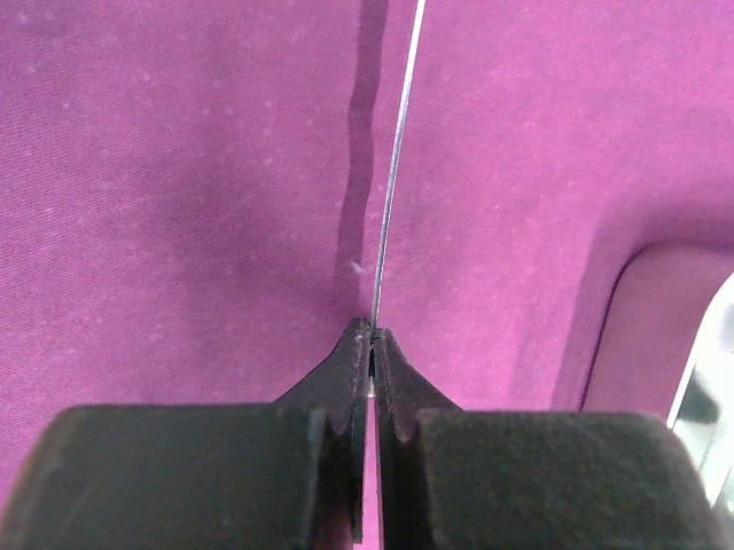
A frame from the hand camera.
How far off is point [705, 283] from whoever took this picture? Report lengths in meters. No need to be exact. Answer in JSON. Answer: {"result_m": 0.16}
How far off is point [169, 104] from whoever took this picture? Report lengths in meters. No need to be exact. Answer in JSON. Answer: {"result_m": 0.12}
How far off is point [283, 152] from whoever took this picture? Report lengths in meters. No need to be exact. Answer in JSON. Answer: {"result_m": 0.13}
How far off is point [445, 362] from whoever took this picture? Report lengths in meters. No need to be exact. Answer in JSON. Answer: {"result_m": 0.18}
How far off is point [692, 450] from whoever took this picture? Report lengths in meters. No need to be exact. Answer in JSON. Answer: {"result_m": 0.26}
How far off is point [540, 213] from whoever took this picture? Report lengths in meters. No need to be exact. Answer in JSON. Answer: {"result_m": 0.17}
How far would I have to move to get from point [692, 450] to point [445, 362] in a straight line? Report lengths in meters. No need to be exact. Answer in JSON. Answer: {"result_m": 0.19}
